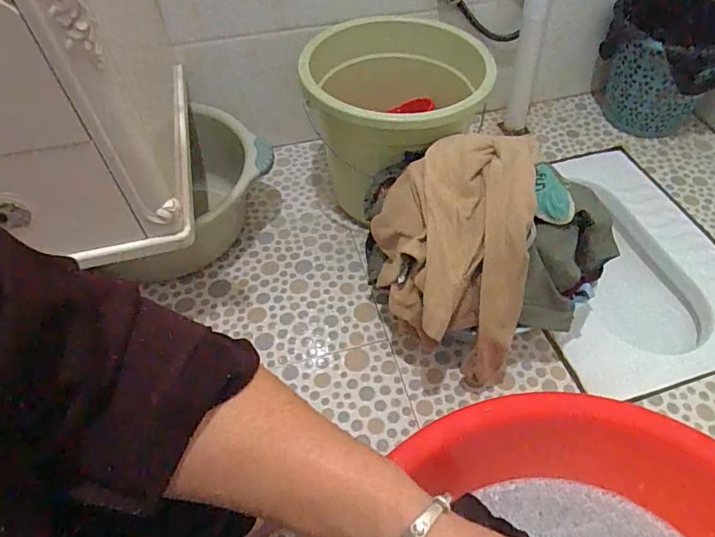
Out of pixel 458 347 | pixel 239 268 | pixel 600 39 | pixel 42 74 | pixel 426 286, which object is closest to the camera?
pixel 42 74

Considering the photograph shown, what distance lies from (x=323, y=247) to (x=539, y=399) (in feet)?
1.683

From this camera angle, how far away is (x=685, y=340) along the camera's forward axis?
792mm

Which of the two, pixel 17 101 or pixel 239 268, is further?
pixel 239 268

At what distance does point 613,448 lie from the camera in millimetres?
564

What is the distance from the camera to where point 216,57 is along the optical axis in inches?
38.20

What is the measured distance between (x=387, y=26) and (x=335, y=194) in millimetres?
337

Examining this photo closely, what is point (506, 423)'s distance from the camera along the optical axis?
0.569m

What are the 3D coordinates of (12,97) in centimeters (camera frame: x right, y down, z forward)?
(-33.4, -16.8, 51.0)

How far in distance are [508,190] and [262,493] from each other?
1.578 feet

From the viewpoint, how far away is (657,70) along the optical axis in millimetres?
983

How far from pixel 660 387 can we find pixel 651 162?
21.68 inches

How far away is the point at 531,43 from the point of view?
106.3 cm

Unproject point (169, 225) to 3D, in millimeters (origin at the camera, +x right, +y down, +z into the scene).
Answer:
(-242, -57, 671)

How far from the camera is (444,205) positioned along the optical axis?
2.126ft

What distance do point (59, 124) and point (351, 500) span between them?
0.486 metres

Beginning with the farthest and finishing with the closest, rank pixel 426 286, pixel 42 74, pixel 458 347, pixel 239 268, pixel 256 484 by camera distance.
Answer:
pixel 239 268 → pixel 458 347 → pixel 426 286 → pixel 42 74 → pixel 256 484

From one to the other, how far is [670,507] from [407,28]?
0.842 metres

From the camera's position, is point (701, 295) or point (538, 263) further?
point (701, 295)

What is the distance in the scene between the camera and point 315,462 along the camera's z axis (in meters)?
0.272

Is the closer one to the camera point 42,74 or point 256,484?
point 256,484

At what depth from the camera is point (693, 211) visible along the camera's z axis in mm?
962

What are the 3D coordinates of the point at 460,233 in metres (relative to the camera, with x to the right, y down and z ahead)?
(0.133, -0.045, 0.638)
